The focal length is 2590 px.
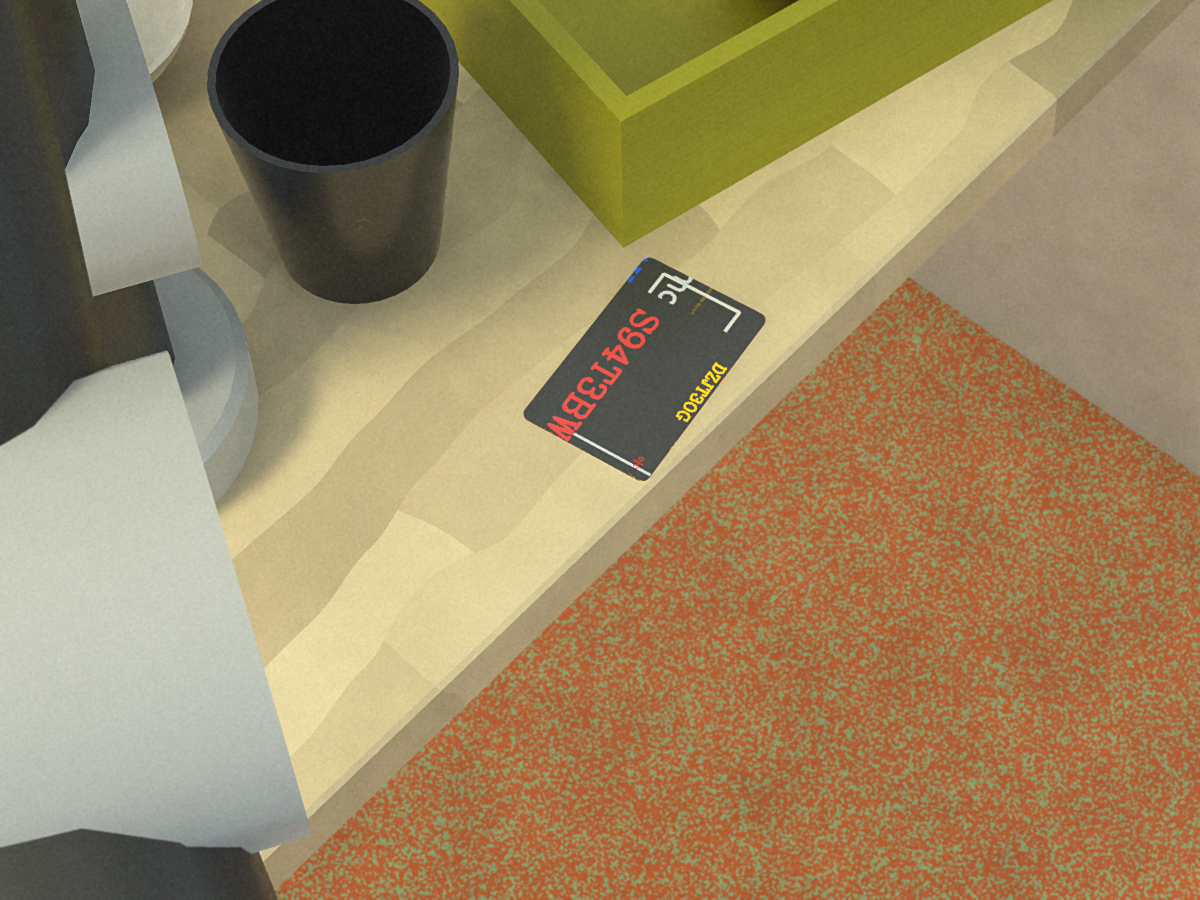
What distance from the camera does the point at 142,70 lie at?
785 millimetres

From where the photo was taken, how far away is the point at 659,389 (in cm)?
95.0

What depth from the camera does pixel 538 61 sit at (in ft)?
3.154

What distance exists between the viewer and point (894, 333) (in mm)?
1935

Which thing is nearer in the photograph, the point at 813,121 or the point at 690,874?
the point at 813,121

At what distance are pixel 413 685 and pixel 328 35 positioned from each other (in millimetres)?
243

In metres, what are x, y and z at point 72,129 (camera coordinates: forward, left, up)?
(0.773, 0.157, 0.096)

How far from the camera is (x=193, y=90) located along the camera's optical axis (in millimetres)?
1032

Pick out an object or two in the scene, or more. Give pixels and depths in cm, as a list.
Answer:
- card [644, 368]: 95.5 cm

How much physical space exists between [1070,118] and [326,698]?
0.394 meters

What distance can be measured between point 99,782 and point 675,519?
4.656ft

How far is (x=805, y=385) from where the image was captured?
1911 mm

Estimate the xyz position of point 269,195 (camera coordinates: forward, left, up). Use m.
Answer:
(0.915, 0.117, 0.090)

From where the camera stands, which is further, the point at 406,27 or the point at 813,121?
the point at 813,121

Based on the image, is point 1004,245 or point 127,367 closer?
point 127,367

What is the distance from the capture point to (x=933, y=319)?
1.941 m

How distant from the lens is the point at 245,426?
924 millimetres

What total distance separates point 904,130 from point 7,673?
0.642 meters
